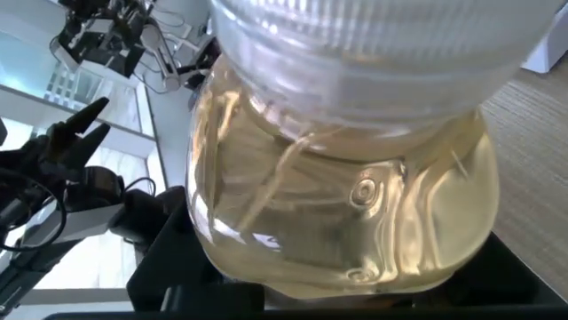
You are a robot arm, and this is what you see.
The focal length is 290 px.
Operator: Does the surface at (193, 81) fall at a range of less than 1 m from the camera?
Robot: no
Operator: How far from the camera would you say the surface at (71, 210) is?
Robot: about 0.41 m
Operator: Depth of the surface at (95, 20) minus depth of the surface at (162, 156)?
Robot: about -1.12 m
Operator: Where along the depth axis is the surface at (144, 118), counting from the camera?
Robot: about 2.89 m
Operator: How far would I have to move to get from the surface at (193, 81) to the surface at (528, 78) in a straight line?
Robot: about 1.88 m
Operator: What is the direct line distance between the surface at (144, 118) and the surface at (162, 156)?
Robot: about 0.77 m
